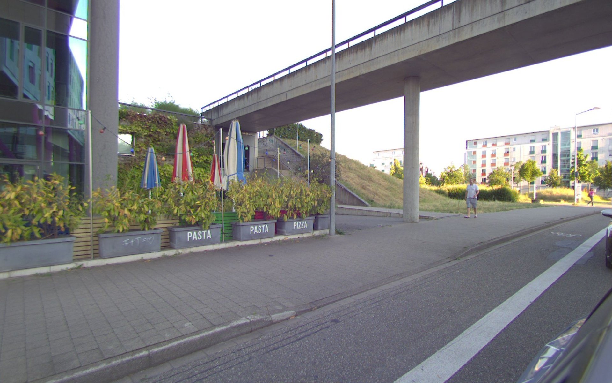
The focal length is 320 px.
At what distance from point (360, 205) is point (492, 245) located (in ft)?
37.3

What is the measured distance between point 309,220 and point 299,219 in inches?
15.5

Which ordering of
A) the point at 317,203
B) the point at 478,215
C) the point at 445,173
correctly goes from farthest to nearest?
the point at 445,173 → the point at 478,215 → the point at 317,203

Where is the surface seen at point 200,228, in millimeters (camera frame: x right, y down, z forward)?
(-2125, 819, 6605)

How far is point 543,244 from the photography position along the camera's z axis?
821 cm

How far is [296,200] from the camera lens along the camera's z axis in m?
8.22

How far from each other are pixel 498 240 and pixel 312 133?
23.9 meters

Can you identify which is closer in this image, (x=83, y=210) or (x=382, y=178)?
(x=83, y=210)

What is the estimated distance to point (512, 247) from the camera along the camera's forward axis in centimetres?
771

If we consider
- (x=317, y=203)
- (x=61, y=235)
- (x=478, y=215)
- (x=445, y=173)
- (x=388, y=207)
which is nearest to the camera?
(x=61, y=235)

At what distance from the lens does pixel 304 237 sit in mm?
8309

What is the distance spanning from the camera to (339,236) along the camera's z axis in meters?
8.64

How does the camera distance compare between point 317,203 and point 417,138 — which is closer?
point 317,203

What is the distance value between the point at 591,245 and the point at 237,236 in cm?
906

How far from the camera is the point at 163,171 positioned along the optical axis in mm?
19247

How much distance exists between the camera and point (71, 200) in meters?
5.39

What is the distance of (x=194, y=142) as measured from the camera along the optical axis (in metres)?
20.7

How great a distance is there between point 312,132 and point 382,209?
624 inches

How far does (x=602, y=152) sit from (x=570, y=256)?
99693 mm

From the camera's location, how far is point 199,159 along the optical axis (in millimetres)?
20845

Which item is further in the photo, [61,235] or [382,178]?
[382,178]

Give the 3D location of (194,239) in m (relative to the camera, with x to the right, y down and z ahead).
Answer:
(-2.22, 1.02, 6.52)

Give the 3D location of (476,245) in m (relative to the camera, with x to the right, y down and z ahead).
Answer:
(4.10, 1.30, 7.45)
